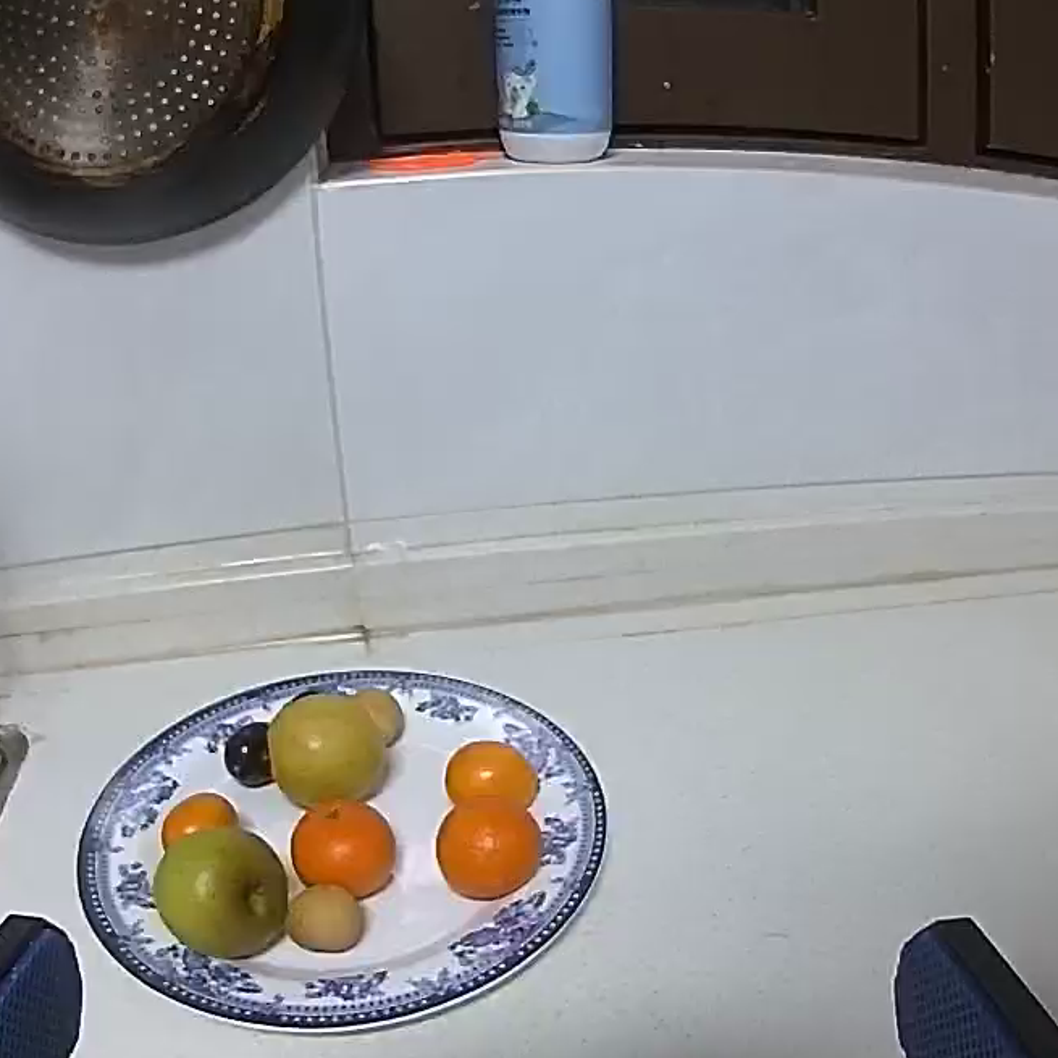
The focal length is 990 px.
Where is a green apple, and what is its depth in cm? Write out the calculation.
Pixel: (225, 890)
Edge pixels: (221, 827), (221, 957)
Span in the image = 957 - 827 = 130 px
Physical span: about 4.6 cm
Distance from the camera = focal length * physical span / span in the image = 990 * 4.6 / 130 = 35.0 cm
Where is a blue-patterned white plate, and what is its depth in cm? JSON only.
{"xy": [432, 948], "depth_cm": 34.6}
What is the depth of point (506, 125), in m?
0.460
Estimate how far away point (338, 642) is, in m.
0.548
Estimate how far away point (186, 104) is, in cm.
37.6
